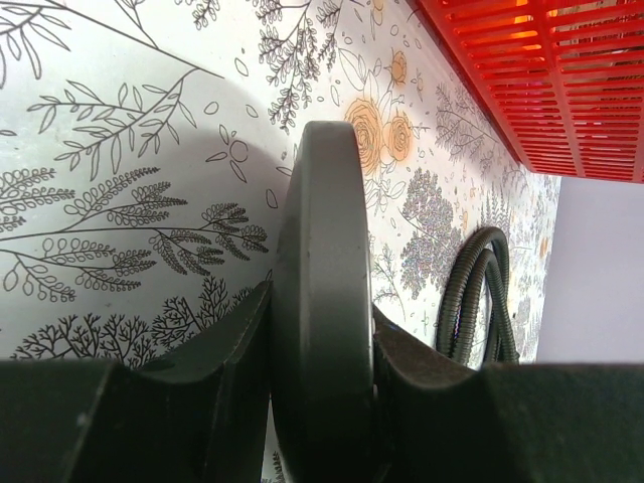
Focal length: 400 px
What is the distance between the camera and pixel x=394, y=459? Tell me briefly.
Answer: It's 0.068 m away.
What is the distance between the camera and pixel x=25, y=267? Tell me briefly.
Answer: It's 0.096 m away.
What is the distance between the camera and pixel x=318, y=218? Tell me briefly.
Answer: It's 0.079 m away.
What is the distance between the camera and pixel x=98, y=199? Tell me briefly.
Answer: It's 0.107 m away.
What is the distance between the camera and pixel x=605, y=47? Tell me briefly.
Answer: It's 0.217 m away.
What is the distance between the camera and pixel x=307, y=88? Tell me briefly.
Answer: It's 0.168 m away.
